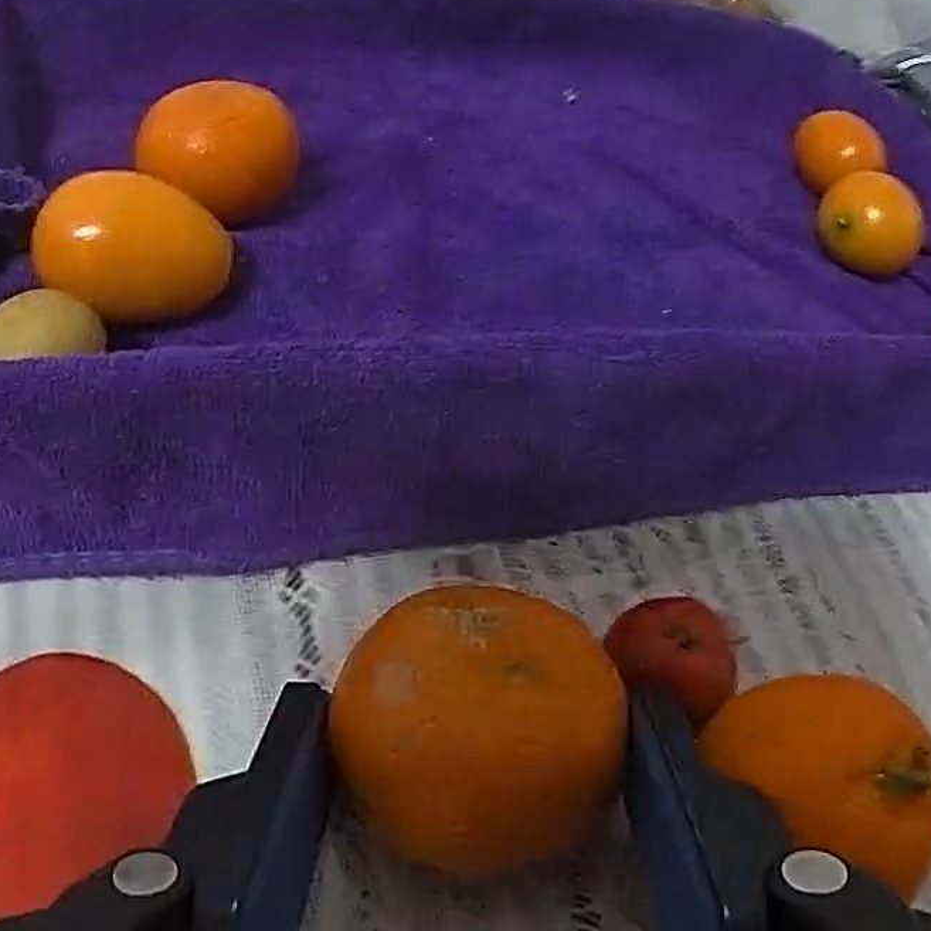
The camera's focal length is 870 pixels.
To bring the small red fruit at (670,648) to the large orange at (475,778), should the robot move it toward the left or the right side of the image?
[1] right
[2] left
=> 2
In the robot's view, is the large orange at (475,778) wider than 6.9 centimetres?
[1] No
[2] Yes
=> 1
